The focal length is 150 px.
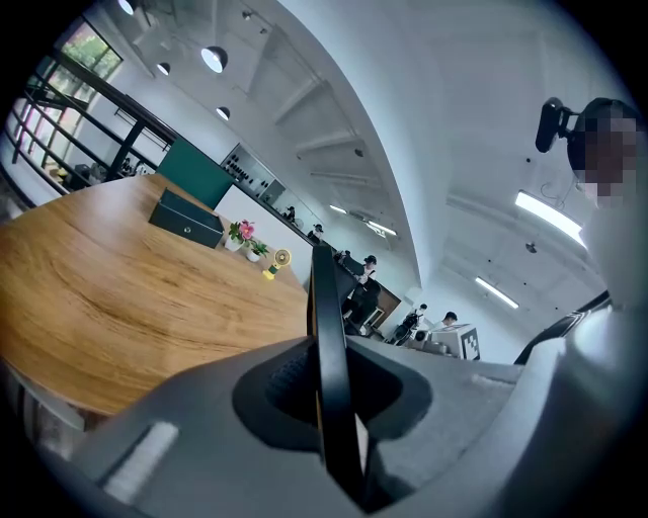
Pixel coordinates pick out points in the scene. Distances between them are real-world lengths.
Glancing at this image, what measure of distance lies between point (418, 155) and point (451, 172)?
1.182 meters

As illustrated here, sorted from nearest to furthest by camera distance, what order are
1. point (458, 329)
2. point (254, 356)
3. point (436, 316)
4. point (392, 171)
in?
point (254, 356) → point (458, 329) → point (392, 171) → point (436, 316)

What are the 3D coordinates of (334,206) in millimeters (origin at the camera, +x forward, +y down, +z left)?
(6204, -2279, -385)

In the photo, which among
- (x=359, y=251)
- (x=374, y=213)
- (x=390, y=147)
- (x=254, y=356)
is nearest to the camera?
(x=254, y=356)

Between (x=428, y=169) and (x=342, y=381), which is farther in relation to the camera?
(x=428, y=169)

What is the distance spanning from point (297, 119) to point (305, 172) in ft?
7.975

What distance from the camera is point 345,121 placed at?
2463mm

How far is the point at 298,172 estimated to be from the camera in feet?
18.167

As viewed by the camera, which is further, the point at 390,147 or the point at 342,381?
the point at 390,147

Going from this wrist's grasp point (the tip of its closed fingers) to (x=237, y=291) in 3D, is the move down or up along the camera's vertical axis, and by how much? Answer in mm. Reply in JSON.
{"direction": "down", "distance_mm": 39}

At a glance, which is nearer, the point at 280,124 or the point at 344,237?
the point at 280,124

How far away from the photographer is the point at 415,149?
1.473m

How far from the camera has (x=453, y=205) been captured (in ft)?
7.828

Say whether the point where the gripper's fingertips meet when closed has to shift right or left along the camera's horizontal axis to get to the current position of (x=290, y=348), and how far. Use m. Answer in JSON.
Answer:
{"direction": "left", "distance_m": 0.030}

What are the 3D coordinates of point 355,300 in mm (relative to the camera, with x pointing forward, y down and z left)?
(2002, 542, -410)

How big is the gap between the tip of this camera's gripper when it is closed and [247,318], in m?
0.342

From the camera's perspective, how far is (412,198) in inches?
73.36

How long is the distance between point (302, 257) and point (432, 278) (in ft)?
14.983

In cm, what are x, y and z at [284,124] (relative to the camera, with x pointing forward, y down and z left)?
(370.6, -421.0, 127.9)

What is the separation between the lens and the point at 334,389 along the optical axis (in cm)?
7.4

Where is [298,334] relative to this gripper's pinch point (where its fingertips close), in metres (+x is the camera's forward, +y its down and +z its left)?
(0.356, 0.186, 0.097)

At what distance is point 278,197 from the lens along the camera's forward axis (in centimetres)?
587.1

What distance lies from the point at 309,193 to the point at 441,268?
5740 millimetres

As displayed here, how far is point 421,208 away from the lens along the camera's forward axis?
2.127 m

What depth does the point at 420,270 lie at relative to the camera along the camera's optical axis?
332.5 centimetres

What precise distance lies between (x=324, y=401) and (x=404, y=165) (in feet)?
6.804

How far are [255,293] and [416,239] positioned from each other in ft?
9.072
